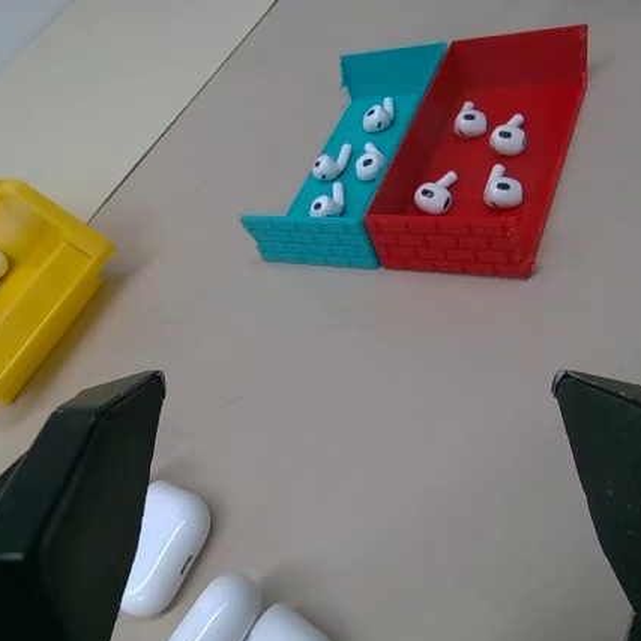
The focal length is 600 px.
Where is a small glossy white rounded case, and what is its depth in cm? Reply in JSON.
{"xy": [174, 526], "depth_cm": 23.2}
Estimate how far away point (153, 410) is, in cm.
9.7
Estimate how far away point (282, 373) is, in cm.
27.6
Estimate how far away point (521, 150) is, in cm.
29.7
